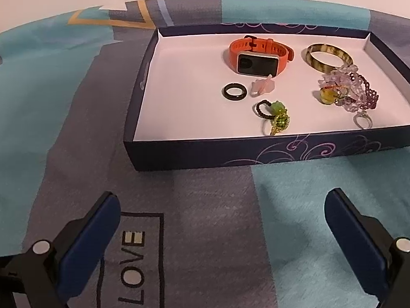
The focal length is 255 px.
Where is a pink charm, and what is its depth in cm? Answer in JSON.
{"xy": [263, 86], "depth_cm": 23.7}
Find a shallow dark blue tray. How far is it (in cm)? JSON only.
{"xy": [212, 149], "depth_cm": 16.6}
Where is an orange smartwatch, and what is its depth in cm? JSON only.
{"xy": [258, 56], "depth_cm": 24.5}
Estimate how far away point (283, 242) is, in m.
0.141
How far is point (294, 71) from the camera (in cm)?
27.0
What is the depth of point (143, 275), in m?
0.123
